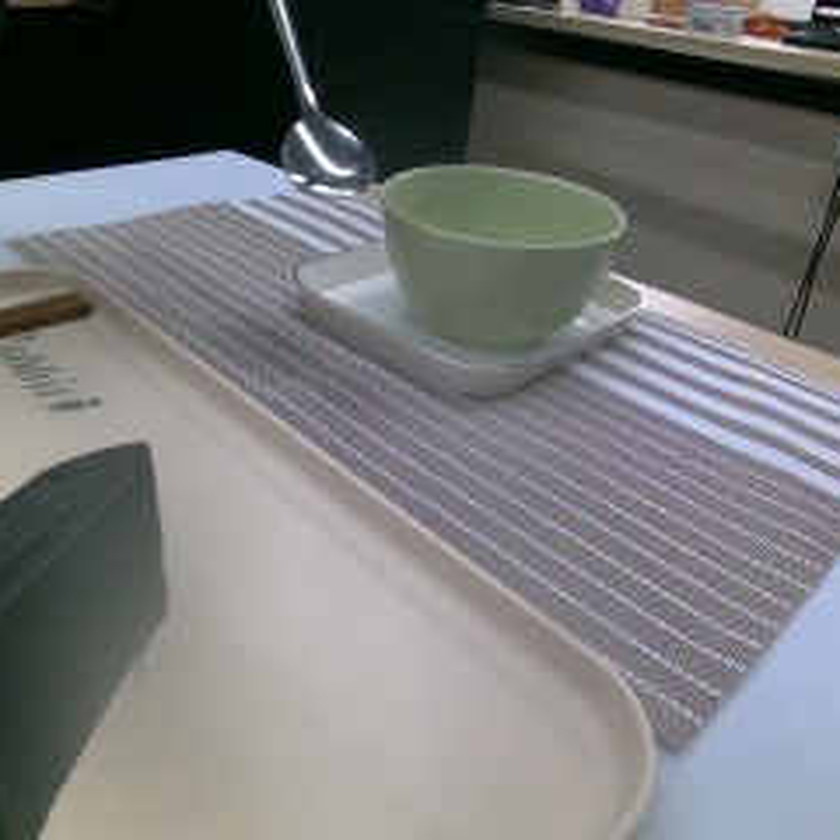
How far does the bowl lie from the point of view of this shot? about 0.340 meters
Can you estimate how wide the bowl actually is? about 0.101 meters
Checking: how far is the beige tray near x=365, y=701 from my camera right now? about 0.200 meters
